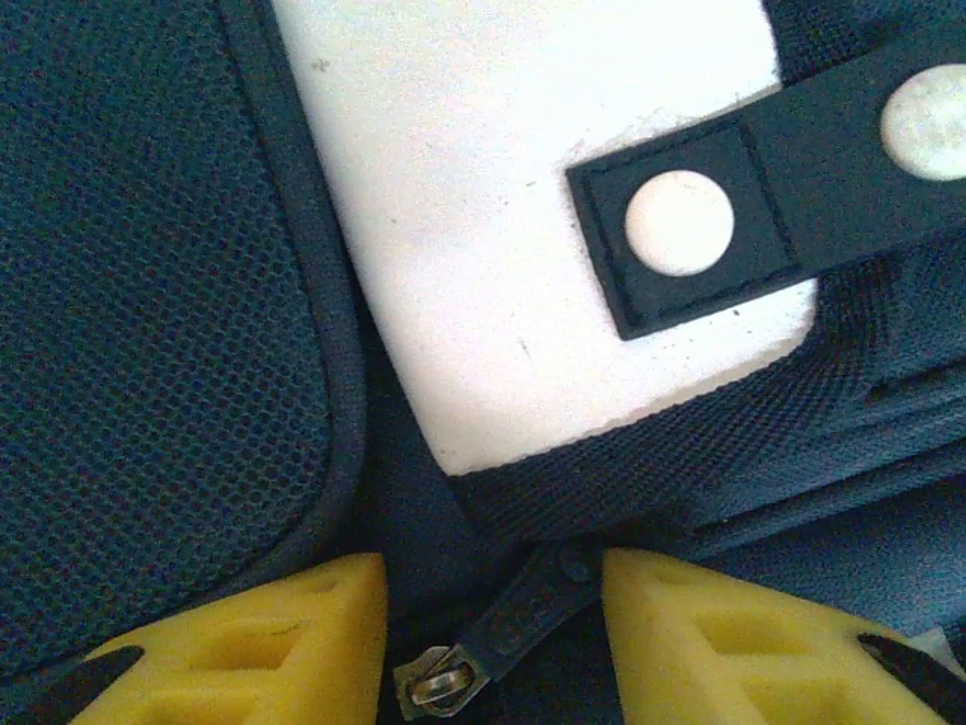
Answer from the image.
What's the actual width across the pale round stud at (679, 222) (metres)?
Around 0.014 metres.
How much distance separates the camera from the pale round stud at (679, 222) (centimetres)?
Around 7.7 centimetres.
